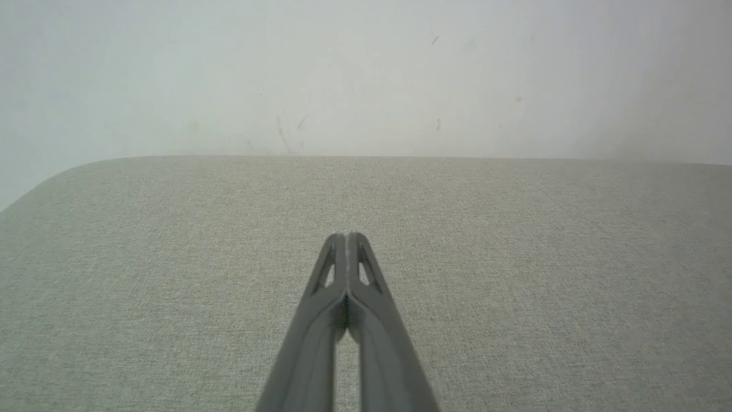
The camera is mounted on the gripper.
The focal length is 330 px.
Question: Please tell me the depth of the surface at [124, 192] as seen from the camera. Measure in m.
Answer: 0.343 m

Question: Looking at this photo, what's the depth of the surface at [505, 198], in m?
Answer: 0.324 m

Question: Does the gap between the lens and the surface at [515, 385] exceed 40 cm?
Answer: nope

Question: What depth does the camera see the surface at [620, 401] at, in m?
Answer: 0.178 m

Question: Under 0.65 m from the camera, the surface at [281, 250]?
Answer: yep

